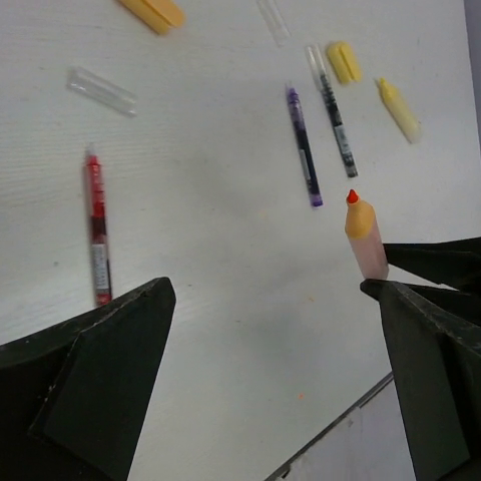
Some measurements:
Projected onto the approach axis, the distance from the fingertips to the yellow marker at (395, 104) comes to 13.9 in.
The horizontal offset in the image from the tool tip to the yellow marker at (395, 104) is 5.2 in to the right.
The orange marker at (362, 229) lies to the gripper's right.
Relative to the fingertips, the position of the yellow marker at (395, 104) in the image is higher.
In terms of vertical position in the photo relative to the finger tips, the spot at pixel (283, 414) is further down.
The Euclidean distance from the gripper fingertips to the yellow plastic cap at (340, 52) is 13.3 in.
